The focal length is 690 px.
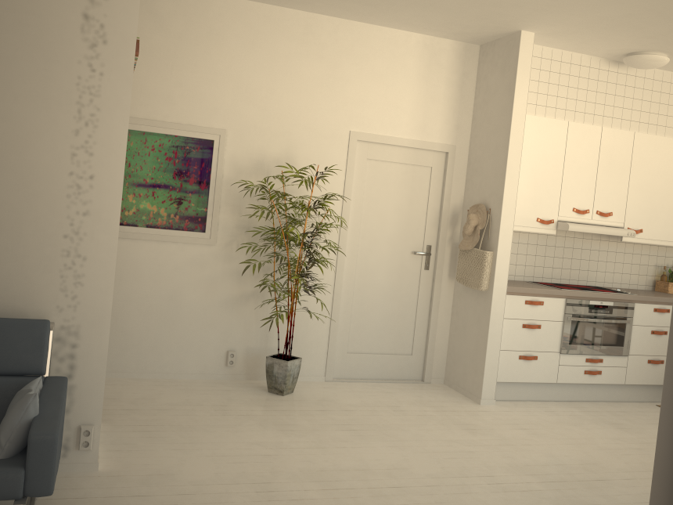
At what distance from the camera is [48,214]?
10.7ft

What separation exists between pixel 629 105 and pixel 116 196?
4.57 meters

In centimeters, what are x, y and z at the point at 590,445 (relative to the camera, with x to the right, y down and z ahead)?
(169, 129, 469)

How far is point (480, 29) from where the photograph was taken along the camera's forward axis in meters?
5.35

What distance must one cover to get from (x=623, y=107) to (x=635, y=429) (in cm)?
268

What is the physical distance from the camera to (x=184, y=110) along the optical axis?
510cm

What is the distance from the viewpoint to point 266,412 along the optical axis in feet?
15.3

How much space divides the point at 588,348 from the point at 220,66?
3.72m

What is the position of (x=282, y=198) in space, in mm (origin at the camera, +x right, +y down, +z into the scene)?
(-399, -402, 5141)

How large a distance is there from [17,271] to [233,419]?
5.81ft

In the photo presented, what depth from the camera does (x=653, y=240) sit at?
619cm

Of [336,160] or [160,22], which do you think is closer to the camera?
[160,22]

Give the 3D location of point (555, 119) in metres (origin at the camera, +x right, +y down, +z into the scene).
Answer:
(1.82, -1.11, 5.75)

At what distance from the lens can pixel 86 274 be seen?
334 centimetres

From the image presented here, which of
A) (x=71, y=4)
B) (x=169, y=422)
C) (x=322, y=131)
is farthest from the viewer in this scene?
(x=322, y=131)

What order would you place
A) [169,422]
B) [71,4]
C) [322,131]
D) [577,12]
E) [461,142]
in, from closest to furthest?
[71,4] < [169,422] < [577,12] < [322,131] < [461,142]

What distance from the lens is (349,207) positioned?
5.58 metres

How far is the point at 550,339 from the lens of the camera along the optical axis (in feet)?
18.6

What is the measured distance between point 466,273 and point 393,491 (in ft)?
7.99

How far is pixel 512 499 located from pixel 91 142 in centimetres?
277

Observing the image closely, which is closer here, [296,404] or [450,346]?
[296,404]

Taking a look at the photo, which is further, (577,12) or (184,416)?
(577,12)

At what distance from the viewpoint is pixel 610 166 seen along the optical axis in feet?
19.6
